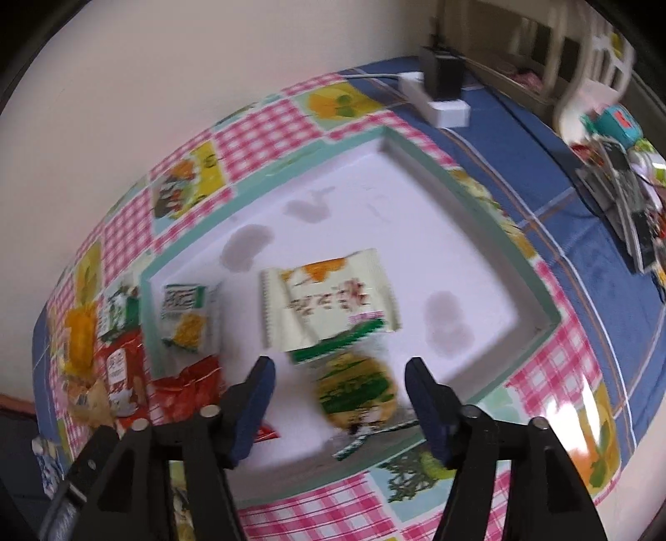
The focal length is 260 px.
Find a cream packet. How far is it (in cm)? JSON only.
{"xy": [329, 299], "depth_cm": 16.4}
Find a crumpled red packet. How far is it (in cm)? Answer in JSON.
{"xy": [187, 387], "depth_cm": 13.8}
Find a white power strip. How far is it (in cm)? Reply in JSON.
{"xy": [441, 104], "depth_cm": 21.2}
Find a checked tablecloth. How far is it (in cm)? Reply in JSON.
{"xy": [266, 124], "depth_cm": 27.6}
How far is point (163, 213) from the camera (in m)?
0.26
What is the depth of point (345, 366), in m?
0.15
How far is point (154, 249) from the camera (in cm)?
24.8
